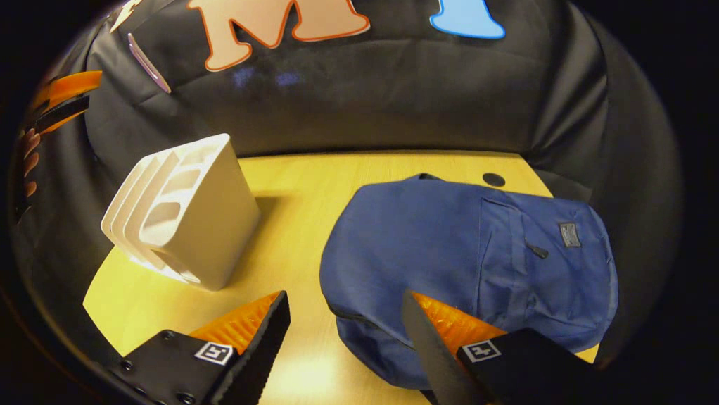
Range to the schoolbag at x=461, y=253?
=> I'd estimate 24.5 centimetres.
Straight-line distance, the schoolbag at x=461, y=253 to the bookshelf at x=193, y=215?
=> Roughly 35.2 centimetres.
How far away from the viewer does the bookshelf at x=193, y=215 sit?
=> Looks like 24.7 centimetres.
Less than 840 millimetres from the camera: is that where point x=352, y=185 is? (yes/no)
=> Yes
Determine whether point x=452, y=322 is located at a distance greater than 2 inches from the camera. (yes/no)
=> Yes
